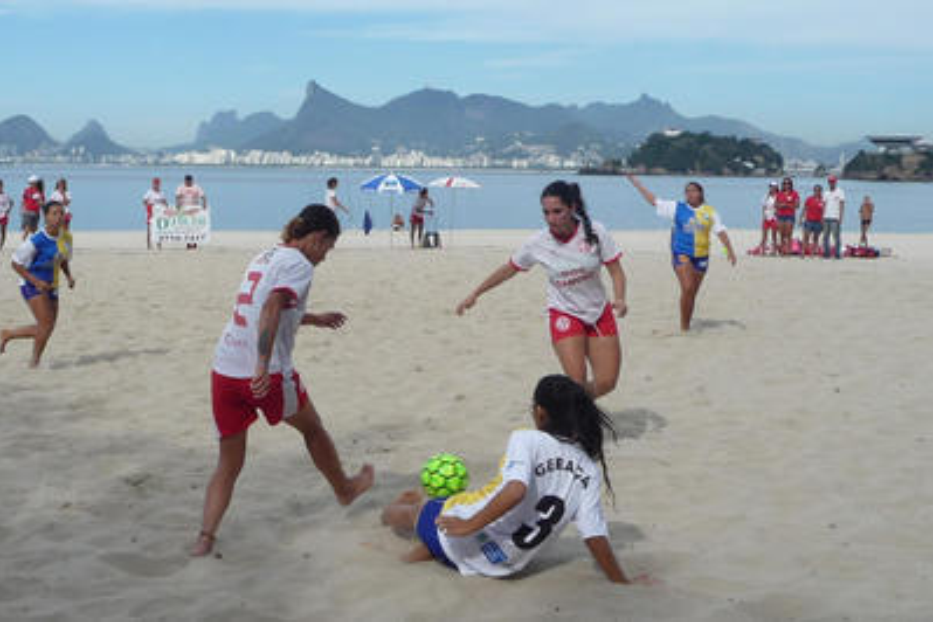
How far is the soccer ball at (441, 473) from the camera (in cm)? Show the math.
Endpoints: (418, 475), (469, 475)
Actual span ≈ 21.9 cm
Span in the image = 469 - 418 = 51 px
Focal length ≈ 1170 px
Distance = focal length * actual span / span in the image = 1170 * 21.9 / 51 = 502.4 cm
